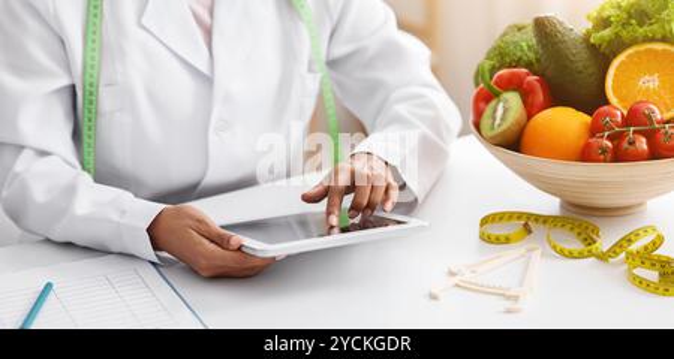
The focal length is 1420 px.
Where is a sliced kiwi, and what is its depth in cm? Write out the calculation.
Position in the image: (504, 120)
Opposite edges: (493, 144), (515, 91)
Size in the image = sqrt((515 - 493)^2 + (144 - 91)^2) = 57 px
Actual size: about 6.3 cm
Distance from the camera = focal length * actual size / size in the image = 1420 * 6.3 / 57 = 156.9 cm
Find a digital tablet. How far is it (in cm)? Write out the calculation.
Position in the image: (316, 232)
Opposite edges: (223, 228), (427, 225)
Size in the image = sqrt((427 - 223)^2 + (228 - 225)^2) = 204 px
Actual size: about 21.3 cm
Distance from the camera = focal length * actual size / size in the image = 1420 * 21.3 / 204 = 148.3 cm
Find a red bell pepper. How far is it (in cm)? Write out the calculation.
Position in the image: (518, 84)
Opposite edges: (474, 96), (548, 87)
Size in the image = sqrt((548 - 474)^2 + (96 - 87)^2) = 75 px
Actual size: about 8.4 cm
Distance from the camera = focal length * actual size / size in the image = 1420 * 8.4 / 75 = 159.0 cm
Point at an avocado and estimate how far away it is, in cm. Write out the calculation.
Position in the image: (571, 65)
Opposite edges: (542, 17), (595, 108)
Size in the image = sqrt((595 - 542)^2 + (108 - 17)^2) = 105 px
Actual size: about 11.6 cm
Distance from the camera = focal length * actual size / size in the image = 1420 * 11.6 / 105 = 156.9 cm
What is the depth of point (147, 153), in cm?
169.4
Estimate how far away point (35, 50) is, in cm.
157.9
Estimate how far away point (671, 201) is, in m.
1.65
